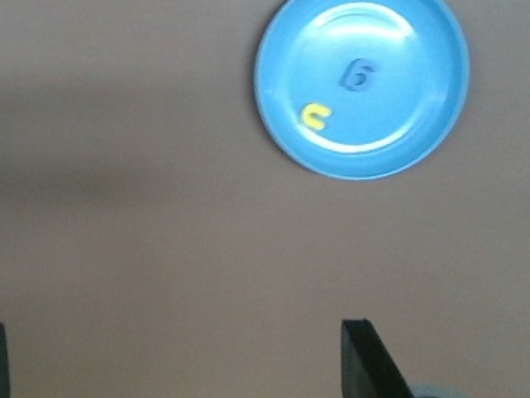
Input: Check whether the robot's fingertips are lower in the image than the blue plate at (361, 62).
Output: Yes.
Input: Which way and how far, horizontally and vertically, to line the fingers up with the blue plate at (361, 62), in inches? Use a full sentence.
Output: In the wrist camera view, aligning the jaws with the blue plate at (361, 62) takes a move of 6.2 in to the right and 2.9 in up.
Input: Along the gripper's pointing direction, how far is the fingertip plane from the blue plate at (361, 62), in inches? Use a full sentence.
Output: The approach depth from the fingertips to the blue plate at (361, 62) is about 15.3 in.
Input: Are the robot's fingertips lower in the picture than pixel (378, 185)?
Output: Yes.
